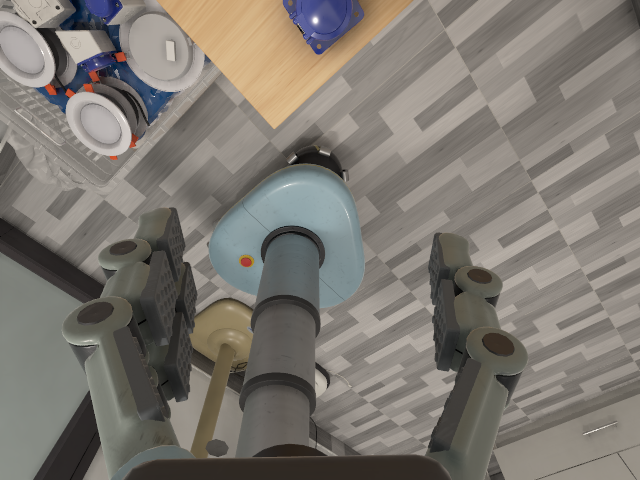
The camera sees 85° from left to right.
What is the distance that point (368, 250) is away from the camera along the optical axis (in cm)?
138.1

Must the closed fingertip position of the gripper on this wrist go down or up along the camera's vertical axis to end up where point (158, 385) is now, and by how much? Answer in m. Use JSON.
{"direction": "down", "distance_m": 0.035}

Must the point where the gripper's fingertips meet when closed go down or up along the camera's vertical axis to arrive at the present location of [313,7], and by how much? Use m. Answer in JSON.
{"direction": "up", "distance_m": 0.214}

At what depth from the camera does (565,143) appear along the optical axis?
1164 millimetres

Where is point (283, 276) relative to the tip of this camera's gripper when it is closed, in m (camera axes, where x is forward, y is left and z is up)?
(0.700, 0.084, -0.082)

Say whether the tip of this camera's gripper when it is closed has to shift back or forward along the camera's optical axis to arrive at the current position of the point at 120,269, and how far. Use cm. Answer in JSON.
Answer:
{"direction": "back", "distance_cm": 4.2}

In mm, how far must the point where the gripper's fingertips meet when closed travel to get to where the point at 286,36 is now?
303

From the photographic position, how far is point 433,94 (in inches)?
42.52

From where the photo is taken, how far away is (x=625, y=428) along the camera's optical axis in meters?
1.70

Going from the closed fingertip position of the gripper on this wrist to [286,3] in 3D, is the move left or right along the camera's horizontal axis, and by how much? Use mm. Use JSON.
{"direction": "left", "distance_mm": 27}

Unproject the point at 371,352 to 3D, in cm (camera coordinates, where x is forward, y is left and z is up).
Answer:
(169.2, -25.0, -54.6)

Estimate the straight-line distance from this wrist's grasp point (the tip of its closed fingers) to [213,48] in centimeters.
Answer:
31.7

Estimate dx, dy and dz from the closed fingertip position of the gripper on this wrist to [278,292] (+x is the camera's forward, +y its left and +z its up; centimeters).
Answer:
(65.1, 9.0, -11.3)

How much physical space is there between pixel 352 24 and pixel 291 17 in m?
0.06

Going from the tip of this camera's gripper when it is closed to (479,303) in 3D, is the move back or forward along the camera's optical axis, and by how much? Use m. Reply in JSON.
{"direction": "back", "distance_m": 0.038}

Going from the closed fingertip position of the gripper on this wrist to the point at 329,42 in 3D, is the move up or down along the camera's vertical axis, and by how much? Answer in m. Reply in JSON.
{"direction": "up", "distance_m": 0.198}

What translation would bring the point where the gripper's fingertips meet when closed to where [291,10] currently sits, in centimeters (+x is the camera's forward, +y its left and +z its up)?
(17.8, 2.2, 22.0)

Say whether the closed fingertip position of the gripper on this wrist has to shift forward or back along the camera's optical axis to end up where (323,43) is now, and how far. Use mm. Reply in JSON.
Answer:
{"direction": "forward", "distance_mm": 192}
